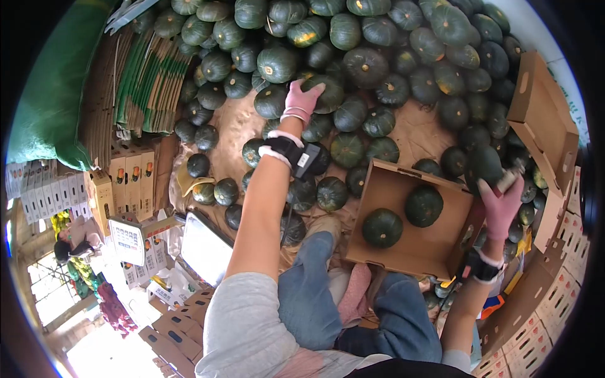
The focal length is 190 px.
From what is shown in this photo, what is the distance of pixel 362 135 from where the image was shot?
1.578ft

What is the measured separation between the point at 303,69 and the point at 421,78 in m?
0.317

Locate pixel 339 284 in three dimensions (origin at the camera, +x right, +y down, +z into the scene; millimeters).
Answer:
(113, 253, 475)

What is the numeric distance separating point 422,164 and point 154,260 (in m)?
1.317

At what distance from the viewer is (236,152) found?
62.2 centimetres

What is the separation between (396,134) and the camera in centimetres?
47.0

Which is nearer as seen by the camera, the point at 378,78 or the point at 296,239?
the point at 378,78

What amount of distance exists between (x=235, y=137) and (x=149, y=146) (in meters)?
0.367

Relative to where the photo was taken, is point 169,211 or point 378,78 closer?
point 378,78

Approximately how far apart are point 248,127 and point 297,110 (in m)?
0.291

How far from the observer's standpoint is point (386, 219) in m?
0.420

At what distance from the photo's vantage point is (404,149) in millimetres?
471

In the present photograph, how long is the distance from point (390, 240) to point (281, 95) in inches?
17.62

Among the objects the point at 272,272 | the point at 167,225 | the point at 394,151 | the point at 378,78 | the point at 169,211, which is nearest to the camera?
the point at 272,272

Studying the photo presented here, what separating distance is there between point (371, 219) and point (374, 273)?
10.03 inches

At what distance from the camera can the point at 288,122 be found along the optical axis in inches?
13.81

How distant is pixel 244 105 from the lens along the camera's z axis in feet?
1.899

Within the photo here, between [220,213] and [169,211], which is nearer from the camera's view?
[220,213]

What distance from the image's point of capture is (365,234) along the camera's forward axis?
1.497ft

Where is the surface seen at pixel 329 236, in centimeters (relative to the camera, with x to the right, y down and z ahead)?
(7.8, 11.1, 46.9)

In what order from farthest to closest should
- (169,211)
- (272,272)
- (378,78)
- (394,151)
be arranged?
(169,211), (394,151), (378,78), (272,272)

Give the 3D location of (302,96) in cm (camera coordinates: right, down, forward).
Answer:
(0.9, -19.4, 36.2)

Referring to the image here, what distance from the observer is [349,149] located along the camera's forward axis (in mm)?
475
